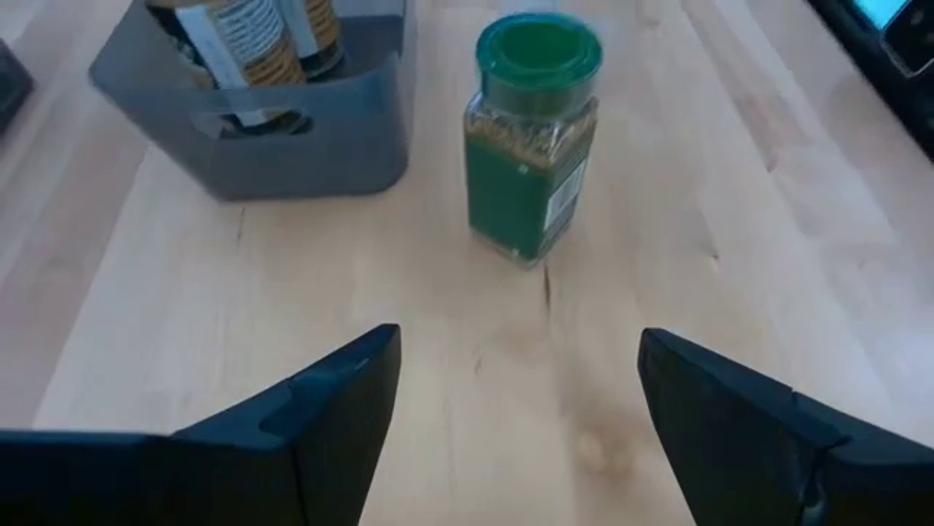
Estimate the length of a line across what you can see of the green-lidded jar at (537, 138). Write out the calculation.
Real size ≈ 5.0 cm
Endpoints: (464, 126), (589, 147)
Apparent size = √((589 − 464)² + (147 − 126)²) = 127 px
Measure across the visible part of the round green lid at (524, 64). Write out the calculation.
Real size ≈ 4.0 cm
Endpoints: (479, 64), (600, 64)
Apparent size = 600 − 479 = 121 px
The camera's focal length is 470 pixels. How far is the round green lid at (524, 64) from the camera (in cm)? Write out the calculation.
Distance = focal length × real size ÷ apparent size = 470 × 4.0 ÷ 121 = 15.5 cm
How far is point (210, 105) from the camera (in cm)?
20.4
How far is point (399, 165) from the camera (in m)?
0.26
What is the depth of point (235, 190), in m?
0.26
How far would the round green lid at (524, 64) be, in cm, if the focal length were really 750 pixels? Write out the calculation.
Distance = focal length × real size ÷ apparent size = 750 × 4.0 ÷ 121 = 24.8 cm
